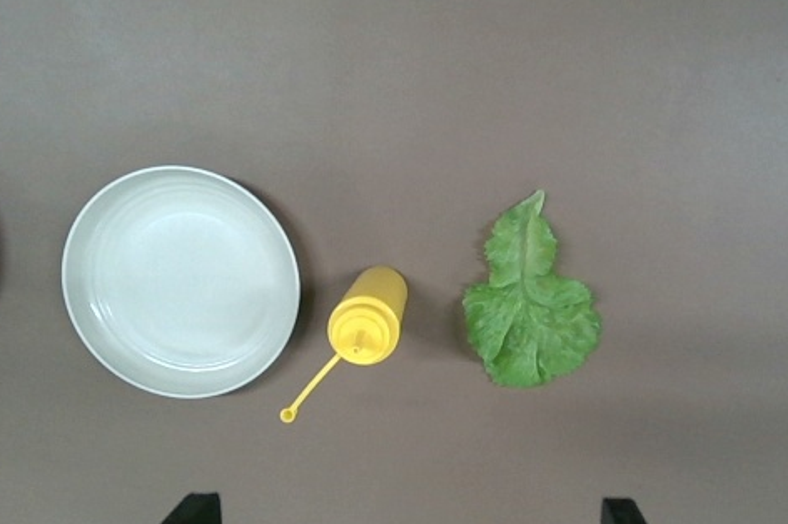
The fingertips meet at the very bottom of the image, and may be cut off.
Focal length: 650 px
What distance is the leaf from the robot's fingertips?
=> ~40.3 centimetres
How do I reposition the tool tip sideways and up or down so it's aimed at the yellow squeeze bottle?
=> left by 4.9 centimetres; up by 0.2 centimetres
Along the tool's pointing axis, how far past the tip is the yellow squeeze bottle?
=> ~25.8 centimetres
